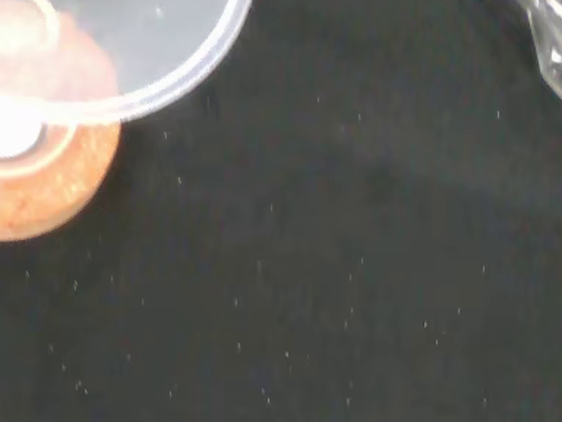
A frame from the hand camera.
Is the point at (556,340) out past 60 cm from the camera?
no
what depth is the point at (207,12) at
Answer in centimetres.
19.6 cm
What is the distance between the camera and the point at (248,304)? Answer in centimetres.
33.3 cm
How far is the point at (407,403) from me, looking through this camera? Answer in centimetres.
34.6 cm
which is nearer, the point at (425,131) or the point at (94,355)
the point at (94,355)
Tell me the distance from the viewpoint to the point at (387,166). Answer in centimetres.
36.7 cm
